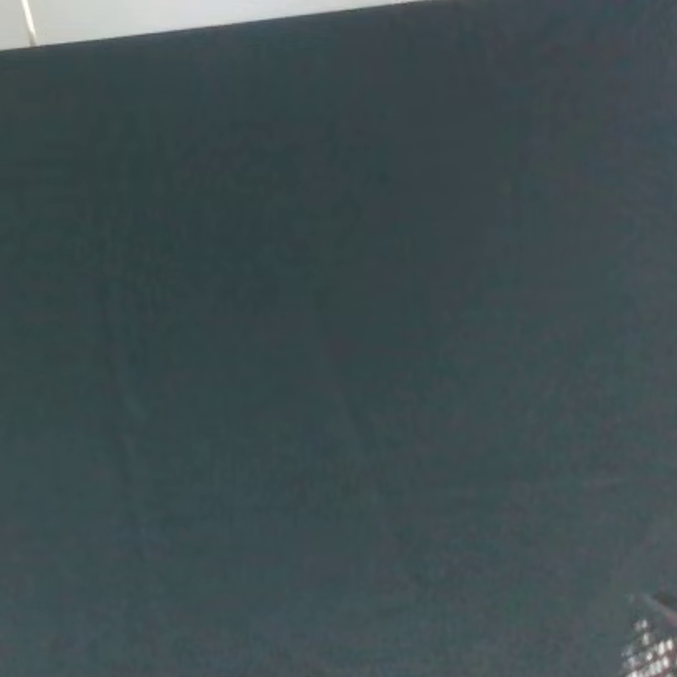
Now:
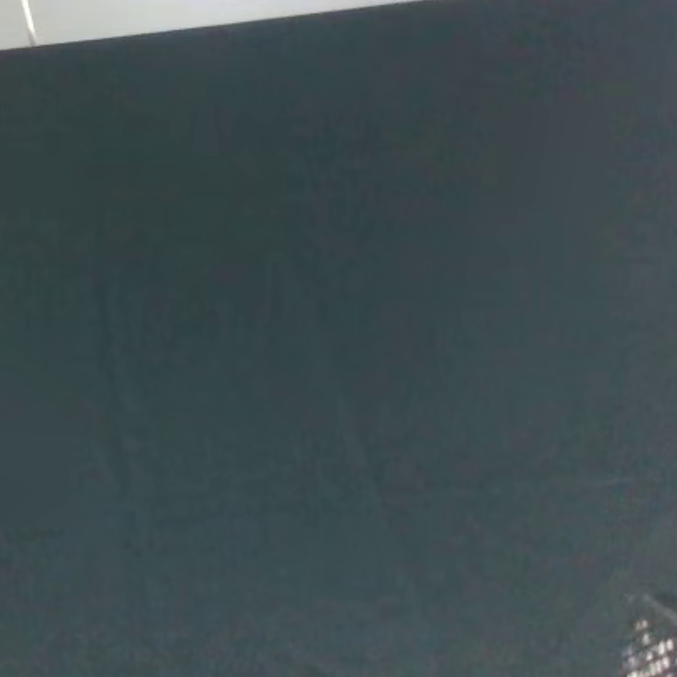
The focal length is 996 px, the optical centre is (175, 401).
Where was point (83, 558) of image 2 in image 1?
[84, 558]
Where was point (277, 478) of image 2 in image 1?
[278, 478]
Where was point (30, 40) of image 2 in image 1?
[30, 41]
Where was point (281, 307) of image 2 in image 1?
[281, 308]
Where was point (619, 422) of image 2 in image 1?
[618, 422]
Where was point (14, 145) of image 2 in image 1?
[13, 145]
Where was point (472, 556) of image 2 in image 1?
[472, 556]
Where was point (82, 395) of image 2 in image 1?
[82, 396]
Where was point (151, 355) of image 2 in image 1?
[151, 356]
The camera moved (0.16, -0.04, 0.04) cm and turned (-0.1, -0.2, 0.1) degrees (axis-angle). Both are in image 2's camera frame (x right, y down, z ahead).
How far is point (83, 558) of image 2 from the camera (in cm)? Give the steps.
Same point in image 1: (84, 558)
Lens distortion: small
With the camera's turn undone = (84, 558) rotated by (0.1, 0.2, -0.1) degrees = (88, 556)
Parallax in x = 88 - 83 = 5 px, too small to triangulate
Depth by eye ≈ 40.6 cm
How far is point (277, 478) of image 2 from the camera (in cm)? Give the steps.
Same point in image 1: (278, 478)
Lens distortion: small
With the camera's turn undone = (278, 478) rotated by (0.1, 0.2, -0.1) degrees = (282, 476)
Parallax in x = 282 - 277 = 5 px, too small to triangulate
Depth by eye ≈ 42.4 cm
